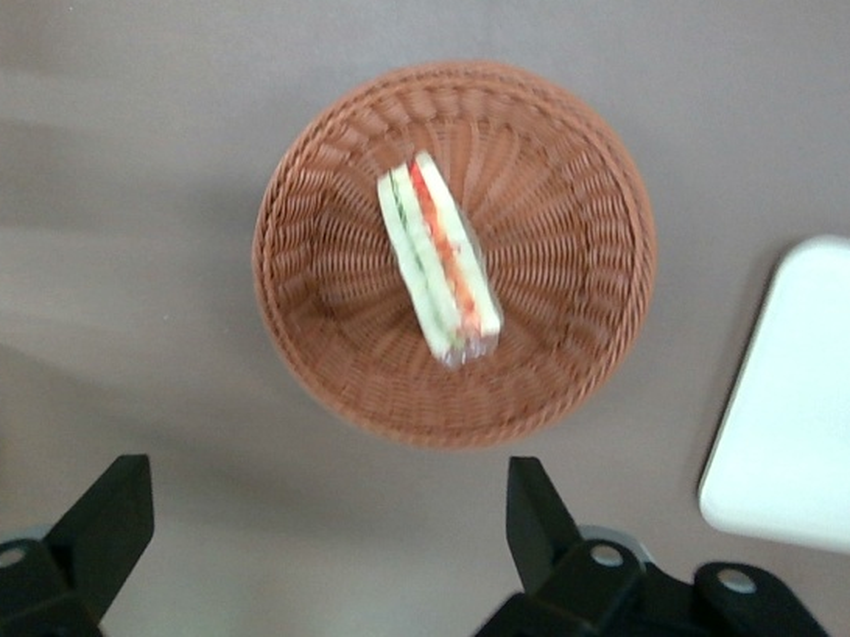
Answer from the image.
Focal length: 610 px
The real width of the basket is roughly 290 mm.
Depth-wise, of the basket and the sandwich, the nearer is the sandwich.
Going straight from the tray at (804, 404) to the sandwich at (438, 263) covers 365 mm.
